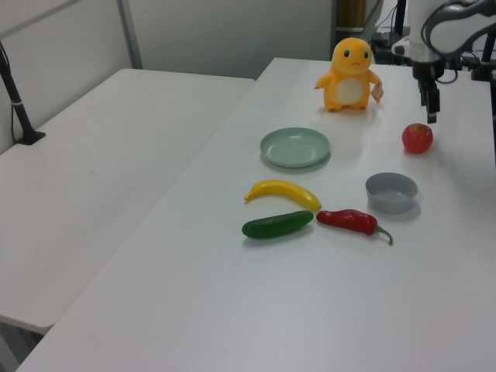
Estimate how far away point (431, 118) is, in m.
1.215
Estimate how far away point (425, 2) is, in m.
1.051
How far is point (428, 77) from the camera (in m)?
1.164
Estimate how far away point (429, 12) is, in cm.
106.1
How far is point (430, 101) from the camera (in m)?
1.169
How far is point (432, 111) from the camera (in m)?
1.182
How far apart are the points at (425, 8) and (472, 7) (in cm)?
13.5
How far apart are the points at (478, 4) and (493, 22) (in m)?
0.046
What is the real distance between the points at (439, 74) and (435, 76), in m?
0.012
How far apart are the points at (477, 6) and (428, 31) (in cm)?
10.5
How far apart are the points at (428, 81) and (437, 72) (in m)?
0.030
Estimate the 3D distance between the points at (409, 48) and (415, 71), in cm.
6.1
